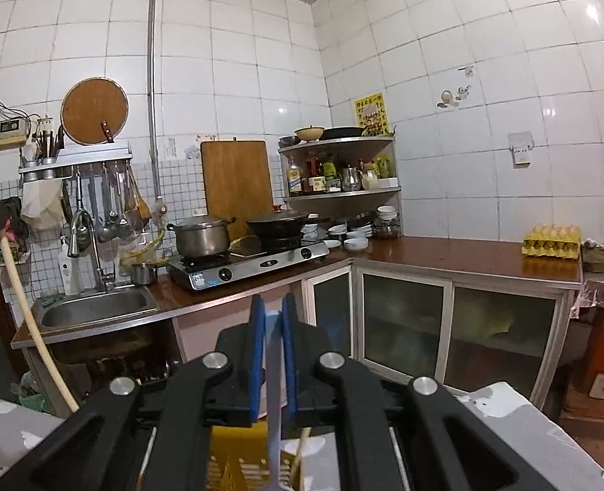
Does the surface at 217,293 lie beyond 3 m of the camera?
nope
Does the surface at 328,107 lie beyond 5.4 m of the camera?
nope
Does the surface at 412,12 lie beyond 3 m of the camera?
nope
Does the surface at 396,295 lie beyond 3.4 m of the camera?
nope
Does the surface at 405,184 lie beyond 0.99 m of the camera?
yep
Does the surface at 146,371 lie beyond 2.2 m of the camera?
nope
